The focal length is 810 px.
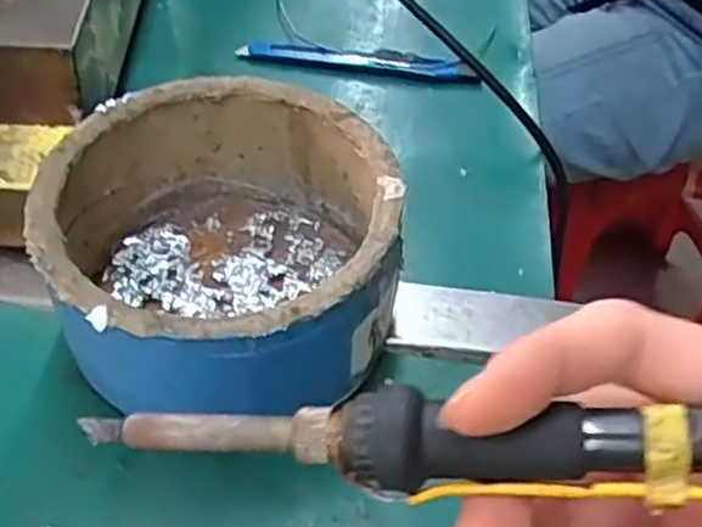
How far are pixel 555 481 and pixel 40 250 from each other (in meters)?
0.17

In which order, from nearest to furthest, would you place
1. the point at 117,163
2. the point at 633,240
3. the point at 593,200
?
the point at 117,163
the point at 593,200
the point at 633,240

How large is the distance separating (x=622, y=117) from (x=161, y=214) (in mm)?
607

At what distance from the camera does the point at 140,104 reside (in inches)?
11.85

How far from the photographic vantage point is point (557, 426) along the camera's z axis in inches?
6.83

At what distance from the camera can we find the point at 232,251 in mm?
329

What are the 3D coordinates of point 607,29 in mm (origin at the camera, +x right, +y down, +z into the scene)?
(271, -246, 856)

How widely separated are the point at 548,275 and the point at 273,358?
0.14 meters

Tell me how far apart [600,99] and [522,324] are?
55.7 cm

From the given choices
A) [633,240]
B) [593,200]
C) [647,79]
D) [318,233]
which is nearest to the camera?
[318,233]

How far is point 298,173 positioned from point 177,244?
0.06 meters

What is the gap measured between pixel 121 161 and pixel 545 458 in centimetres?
20.2

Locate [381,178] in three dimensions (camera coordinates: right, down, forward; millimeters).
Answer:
(10, -29, 276)

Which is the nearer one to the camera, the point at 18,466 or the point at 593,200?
the point at 18,466

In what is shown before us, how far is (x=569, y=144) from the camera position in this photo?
83.8cm

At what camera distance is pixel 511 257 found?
1.116 feet

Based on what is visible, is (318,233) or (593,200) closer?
(318,233)

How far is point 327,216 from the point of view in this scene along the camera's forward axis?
1.110 ft

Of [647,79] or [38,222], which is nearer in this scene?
[38,222]

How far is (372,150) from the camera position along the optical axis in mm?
285

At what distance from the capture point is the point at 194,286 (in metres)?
0.32

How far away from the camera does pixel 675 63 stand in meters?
0.82

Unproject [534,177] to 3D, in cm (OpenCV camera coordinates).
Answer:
(8.7, -4.1, 38.3)
